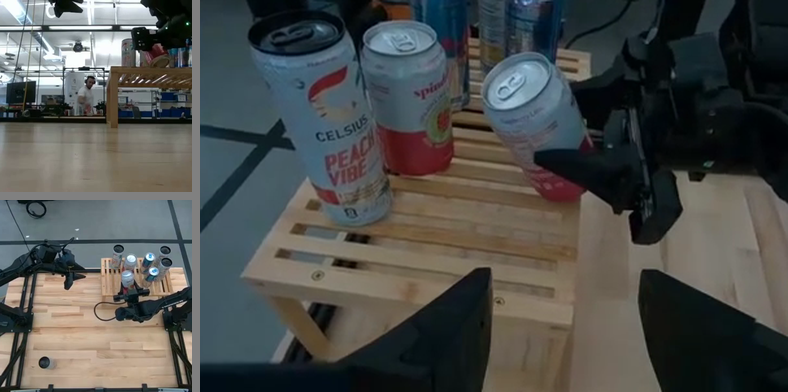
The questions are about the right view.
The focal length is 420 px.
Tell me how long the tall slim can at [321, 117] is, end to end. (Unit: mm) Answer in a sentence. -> The estimated length of the tall slim can at [321, 117] is 152 mm.
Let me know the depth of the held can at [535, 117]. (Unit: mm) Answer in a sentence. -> The held can at [535, 117] sits 287 mm from the camera.
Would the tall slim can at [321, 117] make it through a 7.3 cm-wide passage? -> Yes.
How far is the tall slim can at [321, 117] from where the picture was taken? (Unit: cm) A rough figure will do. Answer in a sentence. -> From the lens, the tall slim can at [321, 117] is about 26 cm away.
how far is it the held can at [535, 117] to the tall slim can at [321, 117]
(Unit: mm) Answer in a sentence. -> The vector from the held can at [535, 117] to the tall slim can at [321, 117] has a length of 137 mm.
